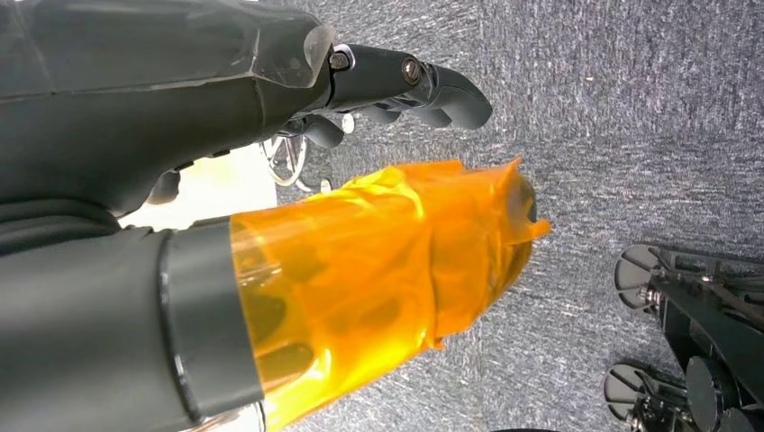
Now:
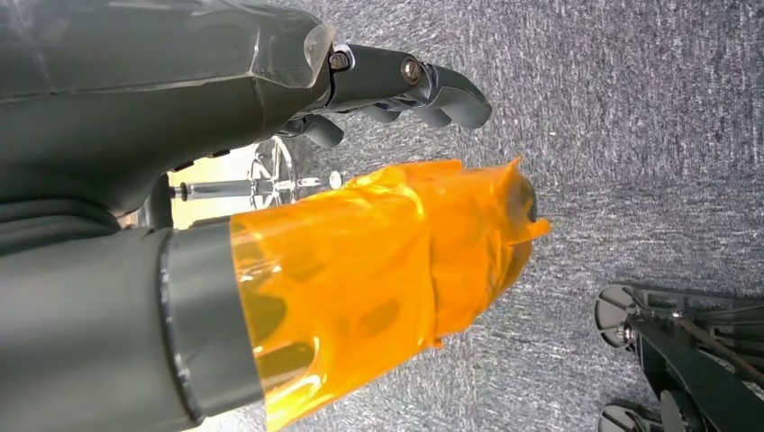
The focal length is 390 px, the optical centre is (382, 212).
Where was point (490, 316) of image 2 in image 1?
hidden
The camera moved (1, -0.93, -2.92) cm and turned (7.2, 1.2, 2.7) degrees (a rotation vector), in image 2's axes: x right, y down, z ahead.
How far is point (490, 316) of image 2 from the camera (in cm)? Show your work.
In image 1: hidden, so can't triangulate
Estimated depth: about 71.6 cm
